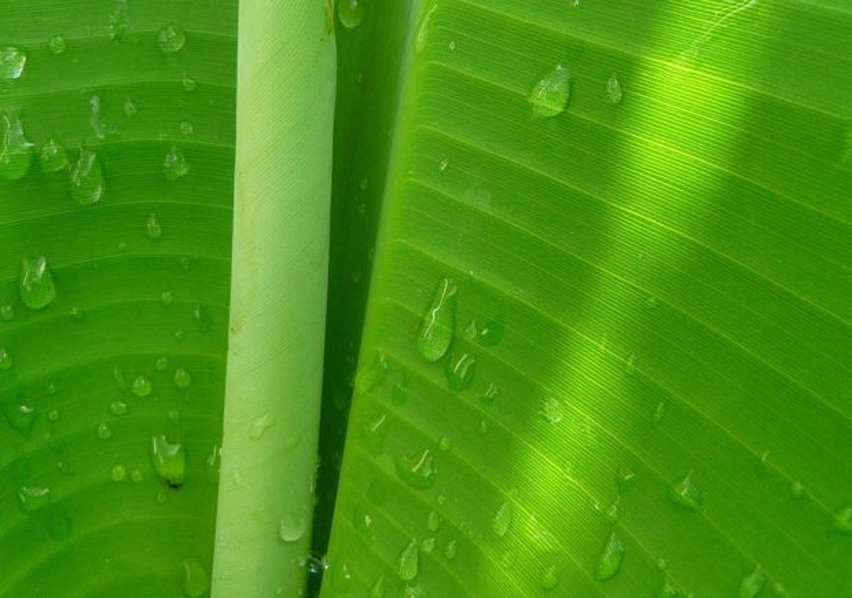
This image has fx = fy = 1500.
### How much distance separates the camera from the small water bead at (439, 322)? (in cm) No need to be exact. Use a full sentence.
In this image, the depth of the small water bead at (439, 322) is roughly 23 centimetres.

